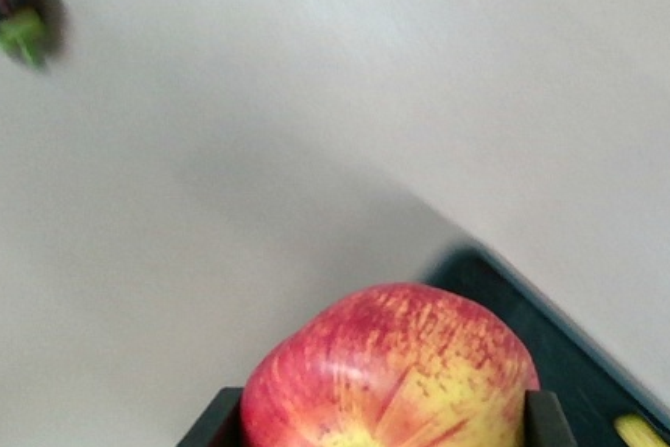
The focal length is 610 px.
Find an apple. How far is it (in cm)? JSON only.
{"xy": [382, 413], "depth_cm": 12.5}
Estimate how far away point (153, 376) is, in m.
0.437
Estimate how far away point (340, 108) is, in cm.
40.6
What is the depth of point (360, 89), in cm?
40.3
